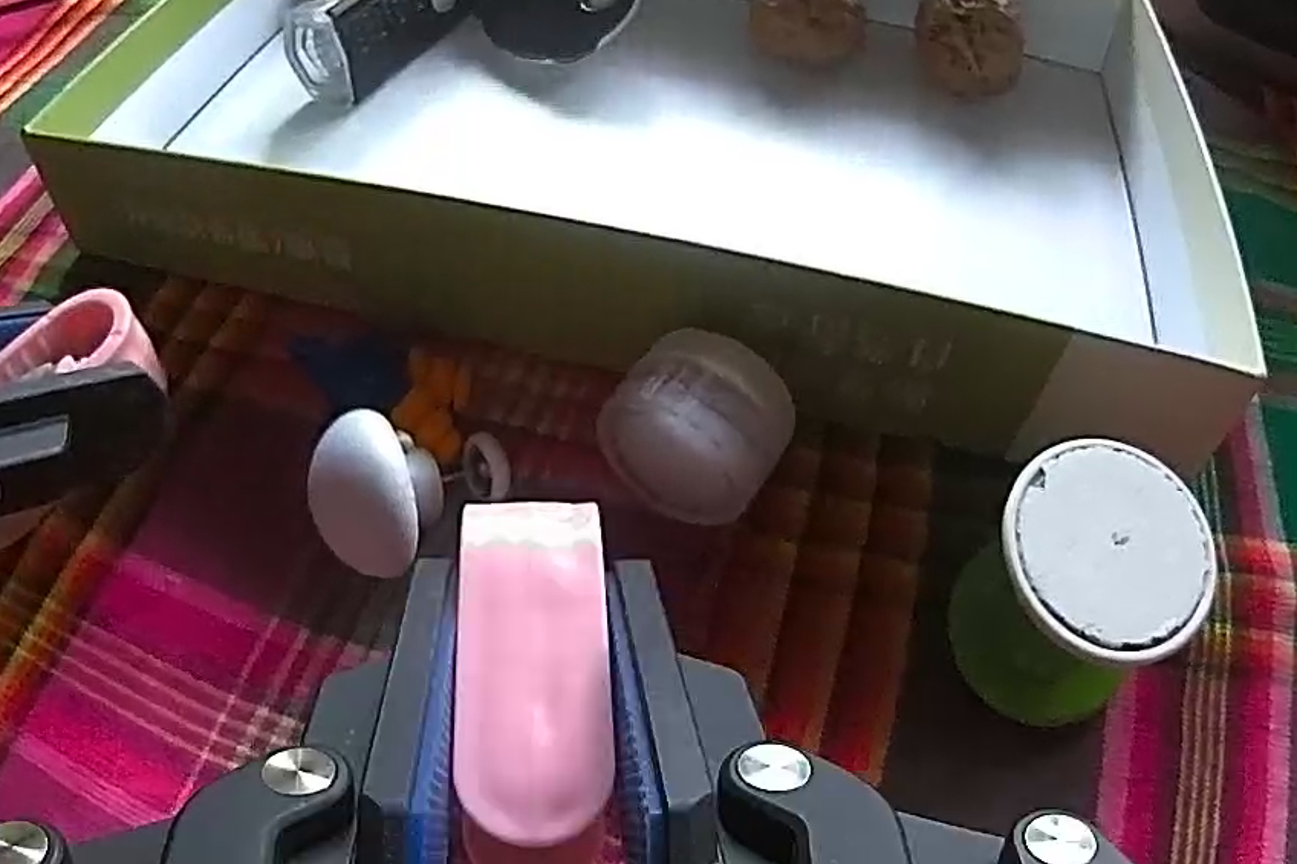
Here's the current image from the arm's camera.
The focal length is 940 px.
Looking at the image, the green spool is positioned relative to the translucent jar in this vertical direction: down.
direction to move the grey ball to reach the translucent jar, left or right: right
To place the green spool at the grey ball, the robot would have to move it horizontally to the left in the image.
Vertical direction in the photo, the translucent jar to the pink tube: down.
